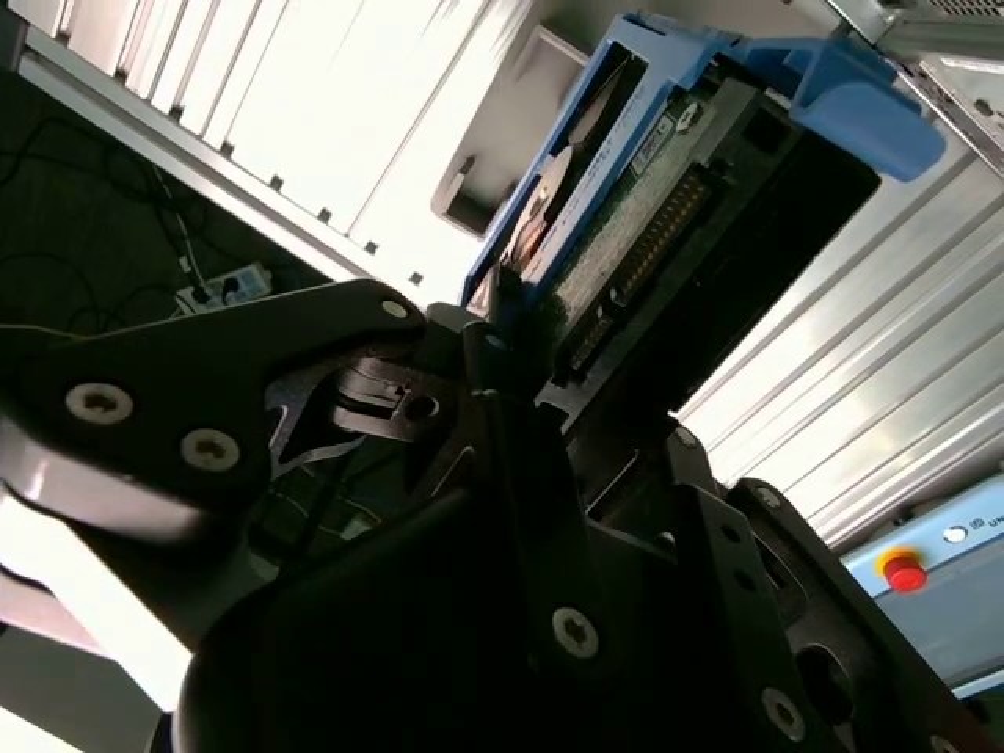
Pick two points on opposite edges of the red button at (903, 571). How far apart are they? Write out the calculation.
Real size ≈ 3.0 cm
Endpoints: (896, 556), (913, 590)
Size in pixels = √((913 - 896)² + (590 - 556)²) = 38 px
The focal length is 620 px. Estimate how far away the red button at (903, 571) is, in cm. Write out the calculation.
Distance from the camera = focal length × real size / size in pixels = 620 × 3.0 / 38 = 48.9 cm
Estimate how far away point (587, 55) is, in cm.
35.3
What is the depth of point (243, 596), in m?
0.068
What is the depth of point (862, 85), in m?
0.089
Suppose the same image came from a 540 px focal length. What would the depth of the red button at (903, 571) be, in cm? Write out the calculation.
Distance from the camera = focal length × real size / size in pixels = 540 × 3.0 / 38 = 42.6 cm
